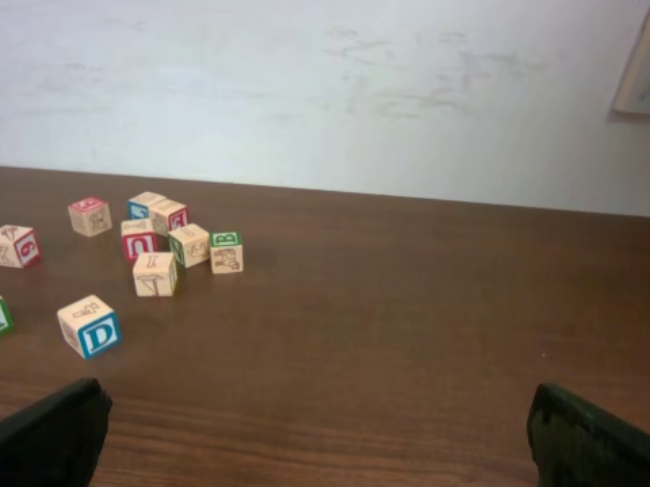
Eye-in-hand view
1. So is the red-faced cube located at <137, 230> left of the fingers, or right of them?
left
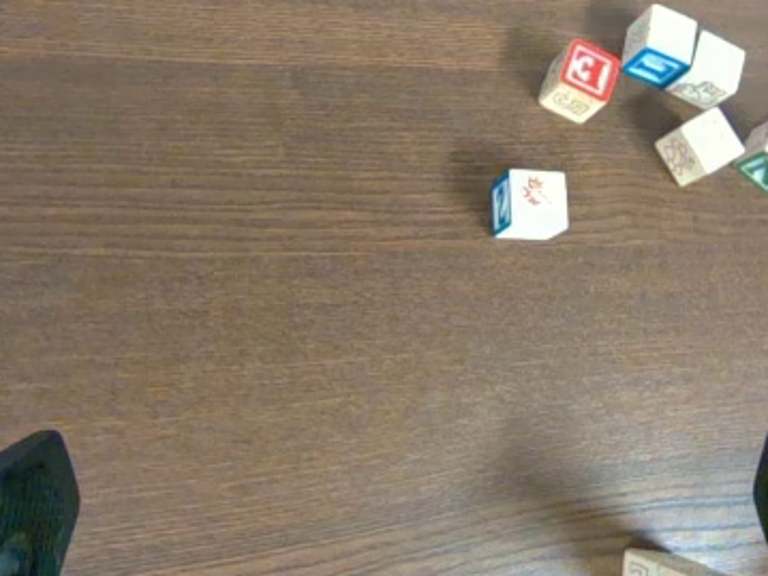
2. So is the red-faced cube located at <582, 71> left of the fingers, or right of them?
right
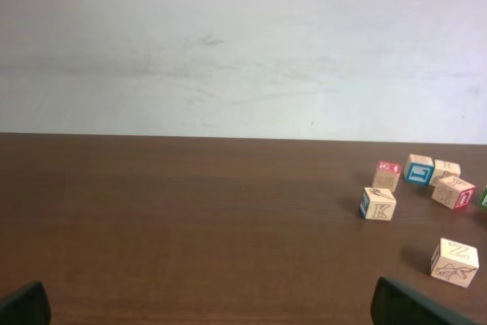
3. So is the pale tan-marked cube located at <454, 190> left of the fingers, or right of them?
right
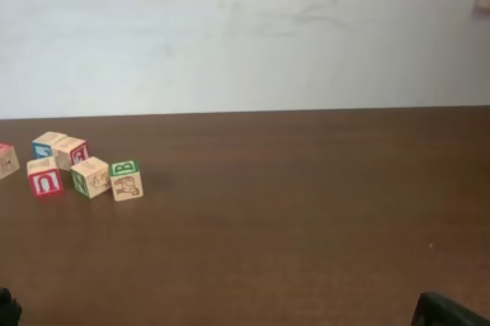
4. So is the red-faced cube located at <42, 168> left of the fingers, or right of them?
left
